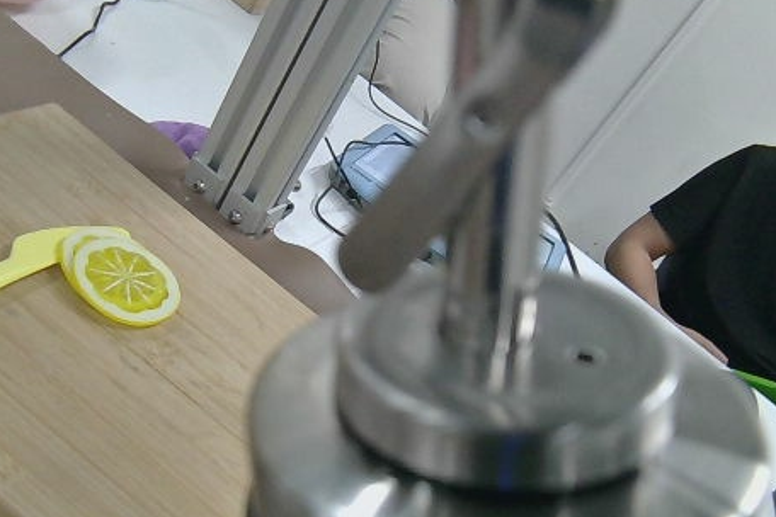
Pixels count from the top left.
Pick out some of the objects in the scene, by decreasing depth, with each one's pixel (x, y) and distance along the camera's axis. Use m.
- lemon slice: [75, 240], 0.416 m
- lemon slice: [118, 278], 0.415 m

